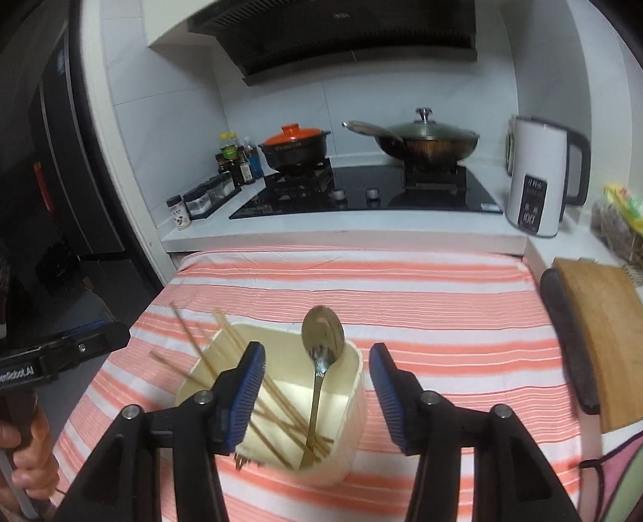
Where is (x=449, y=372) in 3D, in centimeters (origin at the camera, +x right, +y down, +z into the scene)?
(17.4, 14.7, 29.3)

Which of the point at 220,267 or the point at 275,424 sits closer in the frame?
the point at 275,424

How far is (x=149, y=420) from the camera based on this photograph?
62mm

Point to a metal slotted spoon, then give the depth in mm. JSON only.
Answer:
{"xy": [322, 333], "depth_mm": 213}

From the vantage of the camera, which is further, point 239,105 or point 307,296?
point 239,105

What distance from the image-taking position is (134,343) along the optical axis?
17.42 inches

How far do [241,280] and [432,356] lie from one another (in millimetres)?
420

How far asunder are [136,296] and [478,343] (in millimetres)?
1244

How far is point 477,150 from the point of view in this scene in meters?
0.84

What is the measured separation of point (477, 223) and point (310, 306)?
401 mm

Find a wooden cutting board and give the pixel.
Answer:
(602,333)

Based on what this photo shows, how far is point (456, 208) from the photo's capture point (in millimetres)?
554

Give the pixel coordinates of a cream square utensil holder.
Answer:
(354, 428)

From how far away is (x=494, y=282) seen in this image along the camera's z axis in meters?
0.41

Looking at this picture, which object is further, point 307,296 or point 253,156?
point 253,156

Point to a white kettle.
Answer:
[538,177]

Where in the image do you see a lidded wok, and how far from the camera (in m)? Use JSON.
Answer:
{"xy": [430, 141], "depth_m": 0.546}

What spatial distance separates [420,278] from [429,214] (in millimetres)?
183

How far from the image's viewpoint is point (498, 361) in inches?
11.05

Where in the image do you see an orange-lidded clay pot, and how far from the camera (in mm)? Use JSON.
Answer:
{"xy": [297, 146], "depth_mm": 726}

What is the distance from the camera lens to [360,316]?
1.351 feet

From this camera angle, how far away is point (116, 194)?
59.7 cm

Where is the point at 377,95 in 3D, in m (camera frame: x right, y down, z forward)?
(0.219, -0.652, 0.844)
